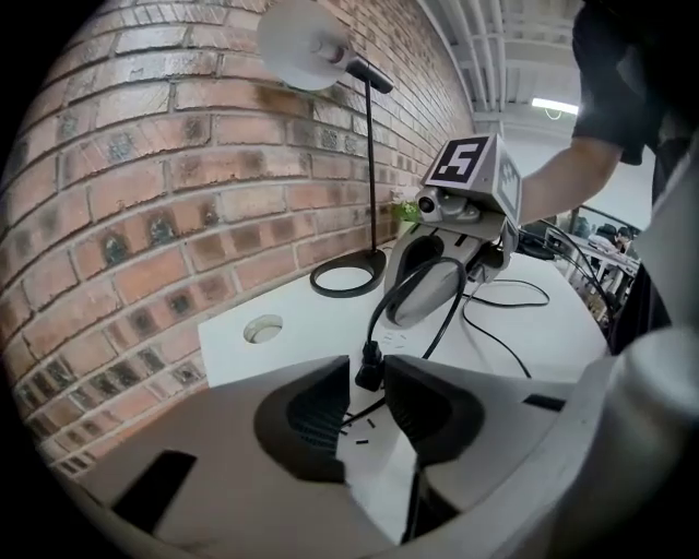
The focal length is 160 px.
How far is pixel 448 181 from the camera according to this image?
127 mm

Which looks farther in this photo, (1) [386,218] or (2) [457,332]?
(1) [386,218]

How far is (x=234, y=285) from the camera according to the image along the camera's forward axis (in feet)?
0.78

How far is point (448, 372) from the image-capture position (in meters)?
0.07

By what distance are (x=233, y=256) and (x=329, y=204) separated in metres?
0.22

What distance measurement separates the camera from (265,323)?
0.23 metres

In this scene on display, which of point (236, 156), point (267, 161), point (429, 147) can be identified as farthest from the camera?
point (429, 147)

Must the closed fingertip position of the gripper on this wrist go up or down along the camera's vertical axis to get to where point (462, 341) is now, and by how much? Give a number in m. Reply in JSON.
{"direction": "down", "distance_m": 0.030}

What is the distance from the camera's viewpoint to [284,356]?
0.17 meters

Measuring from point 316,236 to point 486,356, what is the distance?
1.184 feet

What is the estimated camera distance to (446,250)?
13.7 centimetres

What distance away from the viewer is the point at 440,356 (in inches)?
6.37

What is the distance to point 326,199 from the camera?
33.8cm

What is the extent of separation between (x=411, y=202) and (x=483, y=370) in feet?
1.57

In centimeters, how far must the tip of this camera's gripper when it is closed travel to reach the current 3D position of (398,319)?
3.9

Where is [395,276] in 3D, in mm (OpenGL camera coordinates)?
(34, -3, -166)

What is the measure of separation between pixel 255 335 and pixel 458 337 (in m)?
0.28

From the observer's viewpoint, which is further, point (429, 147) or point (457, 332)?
point (429, 147)

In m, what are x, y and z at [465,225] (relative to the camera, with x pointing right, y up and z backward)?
(0.092, 0.043, -0.130)

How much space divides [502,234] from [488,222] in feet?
0.06

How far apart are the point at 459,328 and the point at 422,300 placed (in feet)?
0.38

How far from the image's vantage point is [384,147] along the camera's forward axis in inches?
17.07

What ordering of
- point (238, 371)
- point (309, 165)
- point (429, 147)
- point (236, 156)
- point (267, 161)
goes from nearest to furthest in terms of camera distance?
1. point (238, 371)
2. point (236, 156)
3. point (267, 161)
4. point (309, 165)
5. point (429, 147)

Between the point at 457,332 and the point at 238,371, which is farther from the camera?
the point at 457,332

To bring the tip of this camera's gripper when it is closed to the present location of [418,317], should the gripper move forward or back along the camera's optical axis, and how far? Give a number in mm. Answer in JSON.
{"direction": "forward", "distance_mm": 31}

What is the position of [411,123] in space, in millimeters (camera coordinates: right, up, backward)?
(191, 596, -505)

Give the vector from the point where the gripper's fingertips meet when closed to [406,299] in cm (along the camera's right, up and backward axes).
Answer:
(3.0, 3.1, -2.9)
